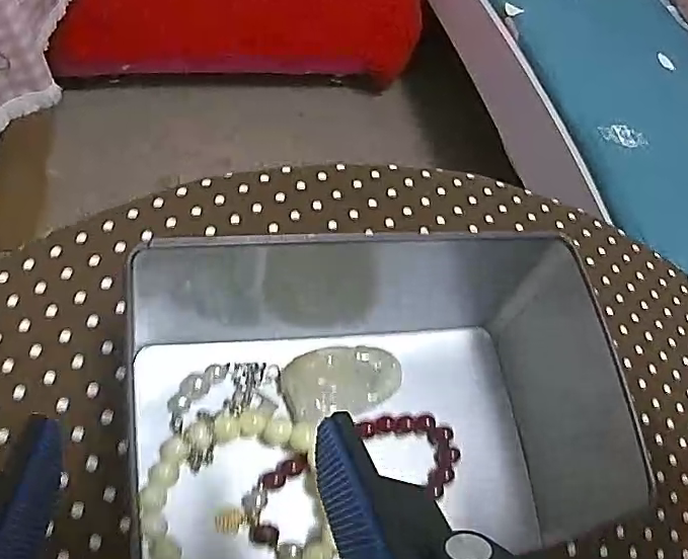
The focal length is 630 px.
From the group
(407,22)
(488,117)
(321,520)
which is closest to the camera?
(321,520)

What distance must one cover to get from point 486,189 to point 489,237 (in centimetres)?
11.7

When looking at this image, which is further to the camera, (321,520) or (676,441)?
(676,441)

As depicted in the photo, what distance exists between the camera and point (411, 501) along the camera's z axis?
0.314 feet

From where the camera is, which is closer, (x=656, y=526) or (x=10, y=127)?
(x=656, y=526)

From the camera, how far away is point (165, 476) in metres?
0.195

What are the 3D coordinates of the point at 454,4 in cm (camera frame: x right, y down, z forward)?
(24.3, -53.8, 115.9)

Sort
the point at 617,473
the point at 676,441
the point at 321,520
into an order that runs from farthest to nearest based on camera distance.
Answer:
the point at 676,441
the point at 321,520
the point at 617,473

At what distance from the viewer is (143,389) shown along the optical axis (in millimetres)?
208

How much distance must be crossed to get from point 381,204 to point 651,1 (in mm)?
1335

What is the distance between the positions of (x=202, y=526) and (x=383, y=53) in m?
1.279

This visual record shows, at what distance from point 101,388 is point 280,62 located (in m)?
1.179

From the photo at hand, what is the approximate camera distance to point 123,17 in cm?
107.1

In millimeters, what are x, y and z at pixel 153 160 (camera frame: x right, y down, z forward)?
(-369, -236, 1177)

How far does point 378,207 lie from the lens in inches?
11.26

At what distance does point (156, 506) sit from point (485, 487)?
120 millimetres

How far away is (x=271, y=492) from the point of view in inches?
7.92

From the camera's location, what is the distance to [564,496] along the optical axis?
8.02 inches

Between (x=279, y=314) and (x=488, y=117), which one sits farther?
(x=488, y=117)

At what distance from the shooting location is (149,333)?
0.687ft

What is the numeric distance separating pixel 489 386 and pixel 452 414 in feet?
0.073

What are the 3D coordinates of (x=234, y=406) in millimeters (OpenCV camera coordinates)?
(-37, 44, 213)

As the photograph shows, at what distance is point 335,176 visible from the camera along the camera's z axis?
289mm
